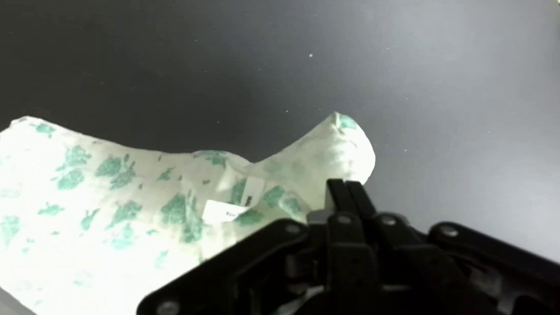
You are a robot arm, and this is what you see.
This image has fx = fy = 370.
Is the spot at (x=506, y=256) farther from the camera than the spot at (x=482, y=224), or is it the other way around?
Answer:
The spot at (x=482, y=224)
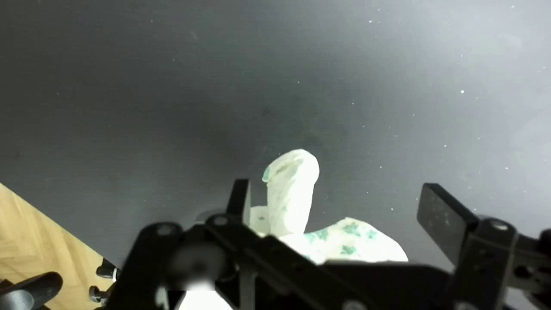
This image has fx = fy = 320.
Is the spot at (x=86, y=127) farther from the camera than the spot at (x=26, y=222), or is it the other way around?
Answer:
The spot at (x=26, y=222)
